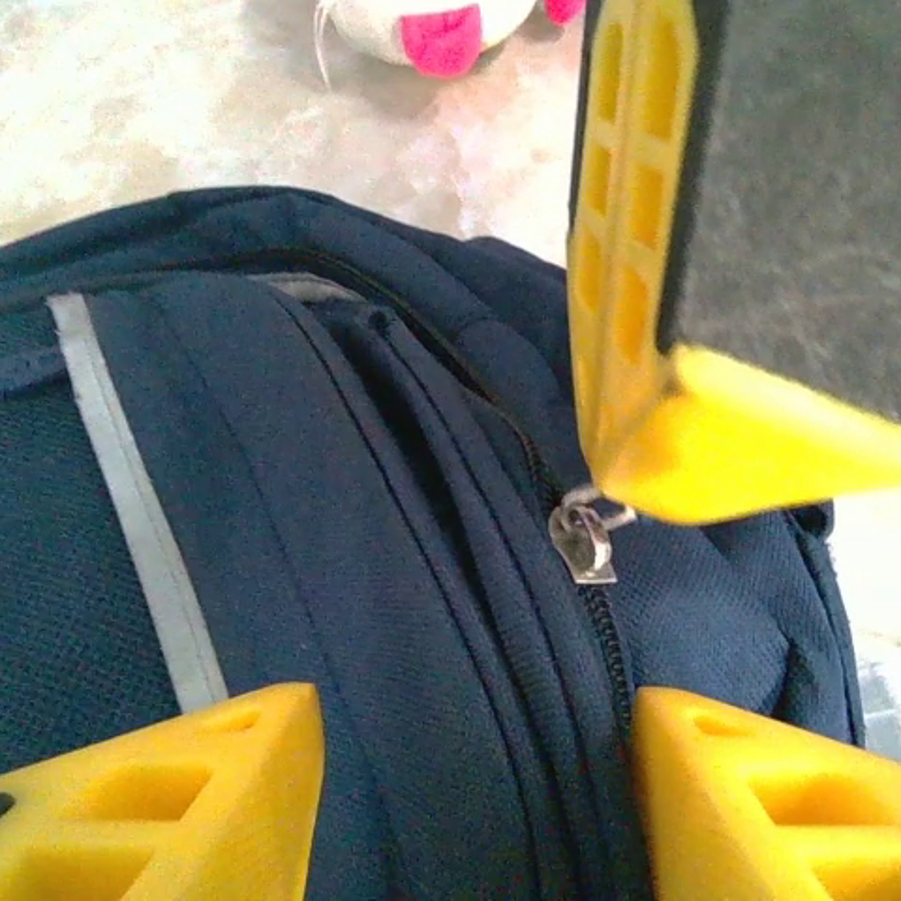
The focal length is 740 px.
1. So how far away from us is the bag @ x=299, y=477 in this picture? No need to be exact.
The camera is 154 millimeters from the bag @ x=299, y=477.
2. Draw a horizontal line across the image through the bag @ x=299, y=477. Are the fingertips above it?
No.
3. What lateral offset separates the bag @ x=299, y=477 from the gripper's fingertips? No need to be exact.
Approximately 36 millimeters left.
